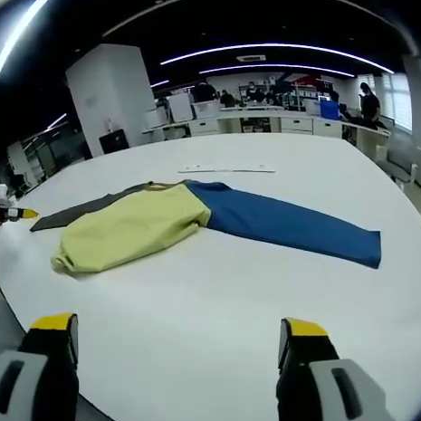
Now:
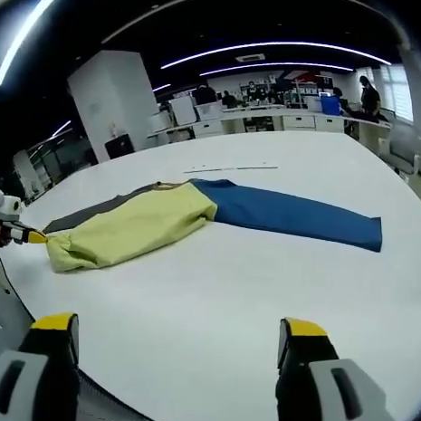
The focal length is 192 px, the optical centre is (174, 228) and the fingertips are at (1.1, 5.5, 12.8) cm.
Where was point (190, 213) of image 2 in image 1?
[182, 218]
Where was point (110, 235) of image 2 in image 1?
[98, 239]
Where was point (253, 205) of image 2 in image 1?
[248, 211]
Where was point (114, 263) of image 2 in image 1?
[103, 269]
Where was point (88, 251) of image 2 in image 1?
[75, 254]
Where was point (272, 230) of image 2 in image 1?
[267, 240]
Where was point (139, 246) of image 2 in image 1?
[127, 253]
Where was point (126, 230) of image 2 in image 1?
[115, 234]
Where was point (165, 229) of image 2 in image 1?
[155, 235]
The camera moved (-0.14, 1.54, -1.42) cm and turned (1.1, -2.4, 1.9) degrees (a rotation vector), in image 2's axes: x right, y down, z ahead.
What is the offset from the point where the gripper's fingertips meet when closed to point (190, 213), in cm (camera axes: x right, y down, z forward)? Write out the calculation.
Match in image 1: (182, 218)
Lens distortion: small
Without the rotation = (182, 218) rotated by (-1.1, 2.4, -1.9) degrees = (190, 221)
Shift in y = 221 - 213 = 8 px, too small to triangulate
Depth ~ 33.5 cm
Right of the camera ~ 2.7 cm
Down from the camera ~ -2.8 cm
From the fingertips = (right, down, depth) - fingertips = (2.7, -2.8, 33.5) - (1.1, 5.5, 12.8) = (1.6, -8.3, 20.7) cm
Between the fingers? no
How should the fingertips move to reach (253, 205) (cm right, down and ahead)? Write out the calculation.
Match in image 1: (248, 211)
Lens distortion: small
Without the rotation = (248, 211) rotated by (-1.1, 2.4, -1.9) degrees = (257, 212)
Shift in y = 212 - 205 = 7 px, too small to triangulate
Depth ~ 33.3 cm
Right of the camera ~ 14.6 cm
Down from the camera ~ -4.4 cm
From the fingertips = (right, down, depth) - fingertips = (14.6, -4.4, 33.3) - (1.1, 5.5, 12.8) = (13.5, -9.9, 20.5) cm
Between the fingers? no
